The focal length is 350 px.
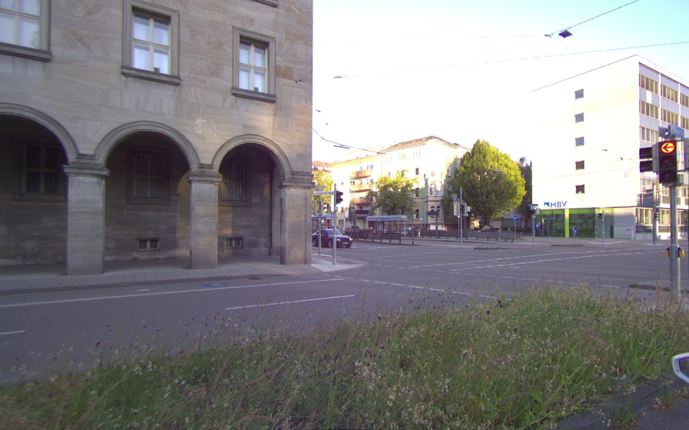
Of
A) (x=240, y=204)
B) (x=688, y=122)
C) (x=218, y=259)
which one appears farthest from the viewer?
(x=688, y=122)

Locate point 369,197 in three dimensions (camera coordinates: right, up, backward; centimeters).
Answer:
(450, 404, -7303)

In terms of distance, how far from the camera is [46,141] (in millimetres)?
13643

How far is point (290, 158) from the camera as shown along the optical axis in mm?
14867

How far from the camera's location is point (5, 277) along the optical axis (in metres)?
10.2

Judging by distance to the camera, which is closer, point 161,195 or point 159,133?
point 159,133

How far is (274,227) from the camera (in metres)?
17.9

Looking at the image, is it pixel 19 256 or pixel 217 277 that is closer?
pixel 217 277

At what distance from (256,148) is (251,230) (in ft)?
13.0

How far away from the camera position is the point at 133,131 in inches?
489

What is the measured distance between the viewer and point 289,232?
14.8 meters

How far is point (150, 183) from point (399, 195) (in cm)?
5049

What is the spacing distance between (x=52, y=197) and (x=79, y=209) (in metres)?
3.70

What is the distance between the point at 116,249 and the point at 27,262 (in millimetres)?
2792

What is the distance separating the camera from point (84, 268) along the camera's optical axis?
11323 millimetres

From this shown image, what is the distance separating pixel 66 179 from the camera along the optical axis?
11.1 m

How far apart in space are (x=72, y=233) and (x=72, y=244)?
36 cm

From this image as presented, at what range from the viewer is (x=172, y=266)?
12.9m

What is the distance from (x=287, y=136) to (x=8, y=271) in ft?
33.7

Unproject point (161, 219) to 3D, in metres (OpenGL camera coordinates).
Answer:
(-8.16, -0.08, -15.50)

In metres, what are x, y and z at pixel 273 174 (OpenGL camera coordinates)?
(-3.71, 2.10, -17.91)

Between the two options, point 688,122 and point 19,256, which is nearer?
point 19,256

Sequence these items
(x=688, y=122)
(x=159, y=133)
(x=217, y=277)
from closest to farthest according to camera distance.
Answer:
(x=217, y=277) < (x=159, y=133) < (x=688, y=122)
